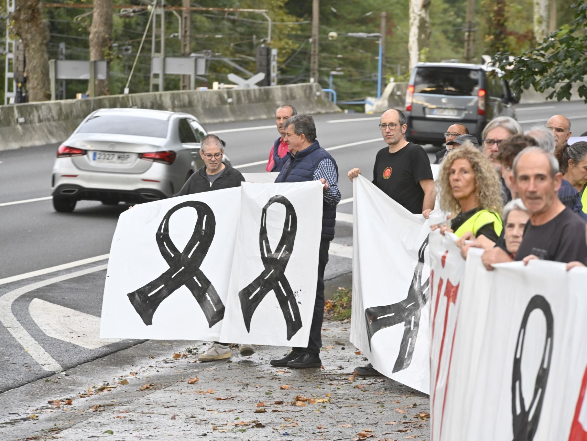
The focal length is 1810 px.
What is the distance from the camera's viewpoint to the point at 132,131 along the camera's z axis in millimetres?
26711

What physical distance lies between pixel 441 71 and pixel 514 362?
36.8 meters

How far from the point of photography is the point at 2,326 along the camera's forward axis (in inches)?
592

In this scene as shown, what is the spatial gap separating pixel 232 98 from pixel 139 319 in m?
43.4

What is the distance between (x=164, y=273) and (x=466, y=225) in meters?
5.03

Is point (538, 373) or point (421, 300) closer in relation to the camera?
point (538, 373)

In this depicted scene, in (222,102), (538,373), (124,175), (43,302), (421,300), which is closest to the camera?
(538,373)

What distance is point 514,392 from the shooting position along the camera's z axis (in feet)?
23.1

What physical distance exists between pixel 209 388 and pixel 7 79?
49.5m

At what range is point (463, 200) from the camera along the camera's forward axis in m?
9.50

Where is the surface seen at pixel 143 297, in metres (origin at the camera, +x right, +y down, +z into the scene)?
(-1.16, 0.59, 13.93)

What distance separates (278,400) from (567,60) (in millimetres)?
8738

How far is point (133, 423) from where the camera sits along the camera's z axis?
34.9 feet

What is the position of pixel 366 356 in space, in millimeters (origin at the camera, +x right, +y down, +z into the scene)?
(530, 994, 13222)

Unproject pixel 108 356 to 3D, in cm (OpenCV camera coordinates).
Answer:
(-147, 108, 1439)

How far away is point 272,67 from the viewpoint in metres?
77.1

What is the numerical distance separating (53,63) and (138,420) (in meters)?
45.8

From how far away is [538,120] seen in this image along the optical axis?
64.2m

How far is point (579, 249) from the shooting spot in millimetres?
7286

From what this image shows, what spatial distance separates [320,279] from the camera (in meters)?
13.8

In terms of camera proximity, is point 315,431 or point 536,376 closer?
point 536,376

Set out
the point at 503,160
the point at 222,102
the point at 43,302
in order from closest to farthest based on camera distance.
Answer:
the point at 503,160
the point at 43,302
the point at 222,102

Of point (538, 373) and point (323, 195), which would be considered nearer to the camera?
point (538, 373)
